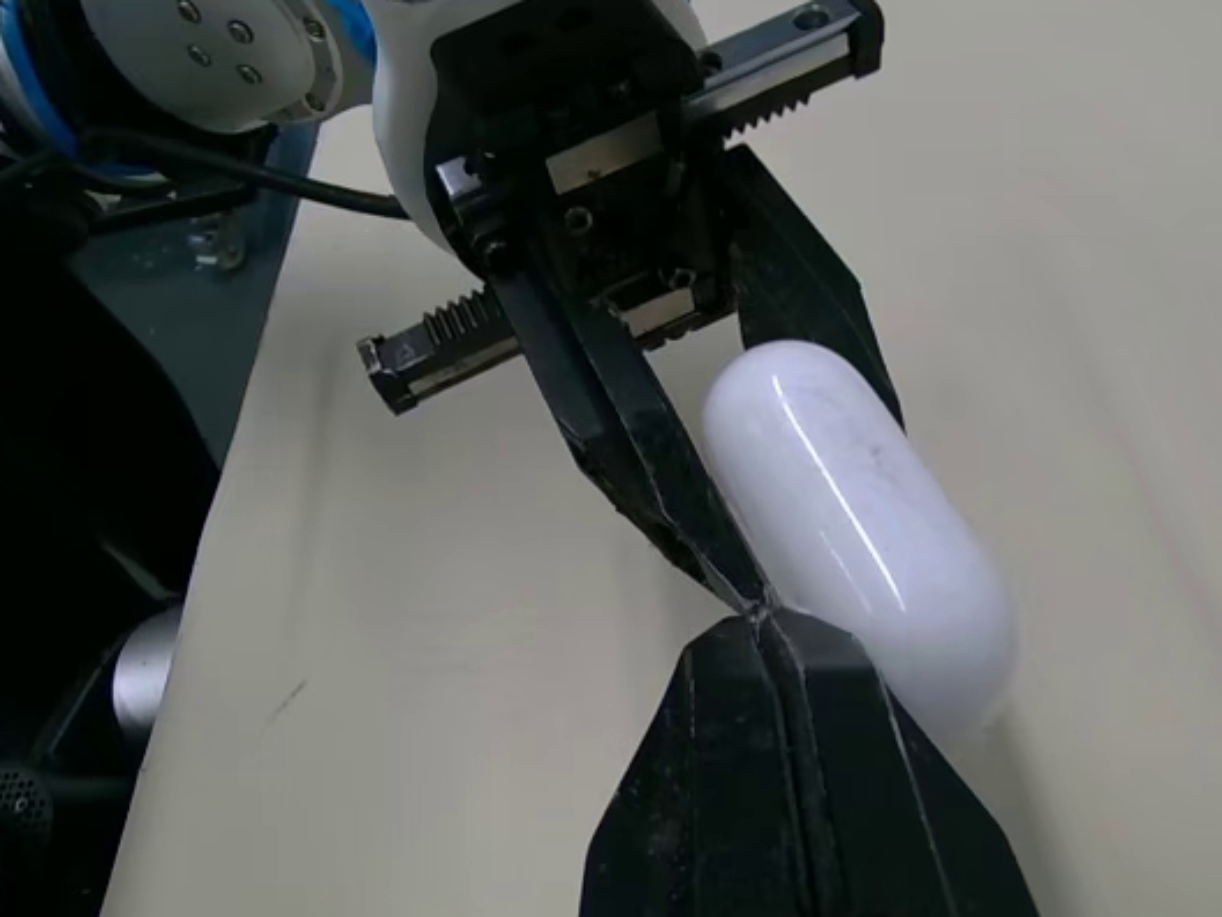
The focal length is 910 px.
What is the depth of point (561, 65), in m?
0.136
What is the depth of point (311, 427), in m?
0.303
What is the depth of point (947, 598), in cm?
9.4
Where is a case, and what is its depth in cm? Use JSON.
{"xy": [862, 517], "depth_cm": 10.1}
